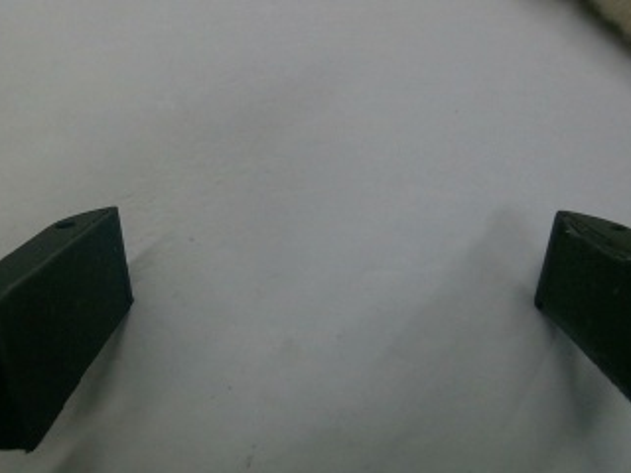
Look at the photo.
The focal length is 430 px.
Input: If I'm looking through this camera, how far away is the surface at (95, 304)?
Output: approx. 7.0 cm
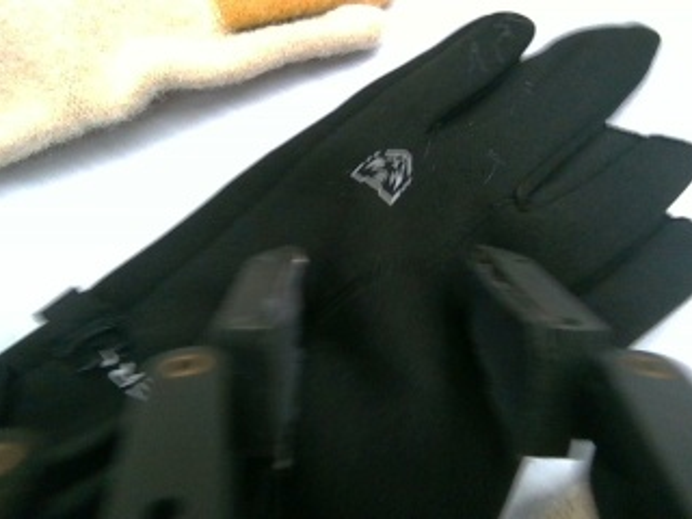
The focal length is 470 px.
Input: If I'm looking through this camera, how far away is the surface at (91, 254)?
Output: approx. 12.0 cm
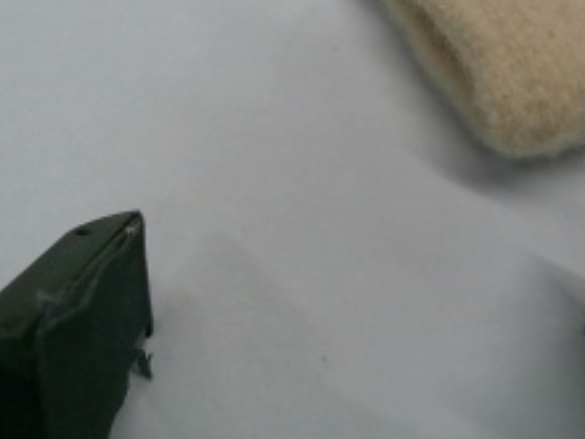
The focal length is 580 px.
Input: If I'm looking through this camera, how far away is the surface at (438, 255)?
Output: approx. 11.0 cm
